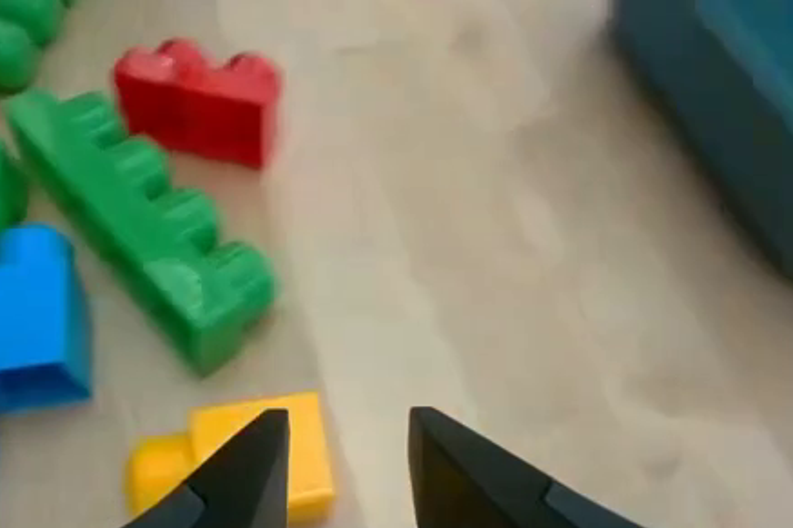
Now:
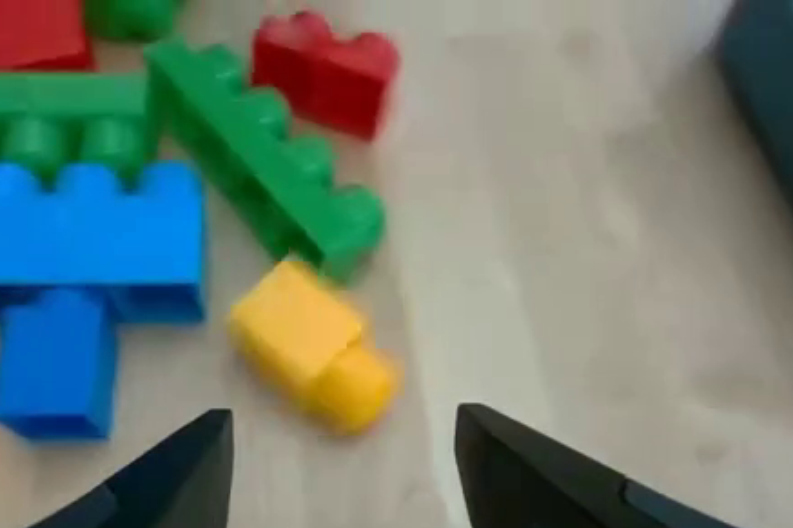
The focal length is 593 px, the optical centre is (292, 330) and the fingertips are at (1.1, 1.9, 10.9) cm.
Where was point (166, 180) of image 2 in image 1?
[26, 247]
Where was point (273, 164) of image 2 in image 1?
[143, 229]
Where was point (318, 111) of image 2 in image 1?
[196, 147]
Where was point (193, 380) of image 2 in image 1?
[84, 465]
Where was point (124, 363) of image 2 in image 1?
[1, 459]
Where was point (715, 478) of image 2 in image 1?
[669, 493]
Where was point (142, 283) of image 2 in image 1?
[2, 370]
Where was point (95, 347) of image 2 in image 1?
out of view
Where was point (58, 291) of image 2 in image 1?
out of view
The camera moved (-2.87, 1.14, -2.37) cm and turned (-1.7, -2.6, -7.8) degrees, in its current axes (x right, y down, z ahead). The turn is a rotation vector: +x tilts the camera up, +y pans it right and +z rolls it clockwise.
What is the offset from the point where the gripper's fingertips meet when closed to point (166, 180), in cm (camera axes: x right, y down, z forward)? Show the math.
Match in image 1: (26, 247)
Lens distortion: small
Without the rotation = (26, 247) rotated by (1.7, 2.6, 7.8) degrees = (71, 198)
Disparity in x = 71 − 166 = -95 px
Pixels from centre = 71 − 292 = -221 px
Depth = (focal length × move right − pixels from centre × move ahead) ÷ disparity = (593 × (-2.87) − (-221) × (-2.37)) ÷ (-95) = (-1701.91 − 523.77) ÷ (-95) = -2225.68 ÷ (-95) = 23.4 cm
Right of the camera = (x − centre x) × depth ÷ focal length = (166 − 292) × 23.4 ÷ 593 = -5.0 cm
Down from the camera = (y − centre y) × depth ÷ focal length = (180 − 330) × 23.4 ÷ 593 = -5.9 cm
From the fingertips = (right, down, depth) − fingertips = (-5.0, -5.9, 23.4) − (1.1, 1.9, 10.9) = (-6.1, -7.8, 12.5) cm
Between the fingers? no
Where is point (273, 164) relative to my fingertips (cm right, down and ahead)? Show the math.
Match in image 1: (143, 229)
Lens distortion: small
Without the rotation = (143, 229) rotated by (1.7, 2.6, 7.8) degrees = (187, 194)
Disparity in x = 187 − 273 = -86 px
Pixels from centre = 187 − 292 = -105 px
Depth = (focal length × move right − pixels from centre × move ahead) ÷ disparity = (593 × (-2.87) − (-105) × (-2.37)) ÷ (-86) = (-1701.91 − 248.85) ÷ (-86) = -1950.76 ÷ (-86) = 22.7 cm
Right of the camera = (x − centre x) × depth ÷ focal length = (273 − 292) × 22.7 ÷ 593 = -0.7 cm
Down from the camera = (y − centre y) × depth ÷ focal length = (164 − 330) × 22.7 ÷ 593 = -6.4 cm
From the fingertips = (right, down, depth) − fingertips = (-0.7, -6.4, 22.7) − (1.1, 1.9, 10.9) = (-1.8, -8.3, 11.8) cm
Between the fingers? no
